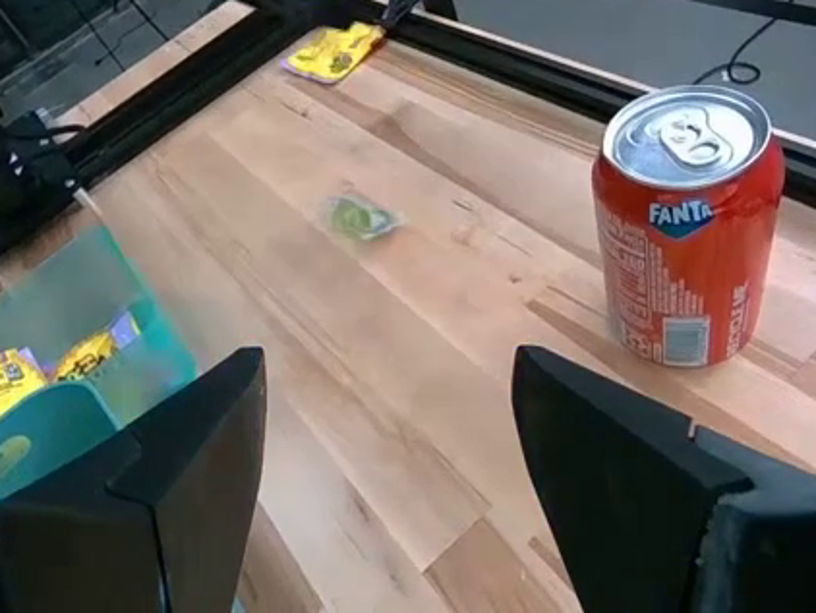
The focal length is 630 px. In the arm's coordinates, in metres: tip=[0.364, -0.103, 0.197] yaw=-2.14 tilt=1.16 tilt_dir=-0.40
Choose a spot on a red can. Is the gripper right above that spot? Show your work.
Red can: pixel (689, 169)
Spot straight below the gripper: below the picture
Gap right in the picture ≈ 0.089 m
Gap up in the picture ≈ 0.116 m
Picture right, in the arm's axes = (cos(yaw), sin(yaw)) = (cos(-2.14), sin(-2.14)) = (-0.539, -0.842)
Picture up, in the arm's axes = (-sin(yaw), cos(yaw)) = (0.842, -0.539)
Move = gap right × picture right + gap up × picture up = 0.089 × (-0.539, -0.842) + 0.116 × (0.842, -0.539) = (0.050, -0.137) m
Target = tip + move = (0.364, -0.103) + (0.050, -0.137) = (0.414, -0.240) m
Length of the move = √(0.050² + (-0.137)²) = 0.146 m
Lined up (within 0.02 m)? 0.146 ≥ 0.02, so no
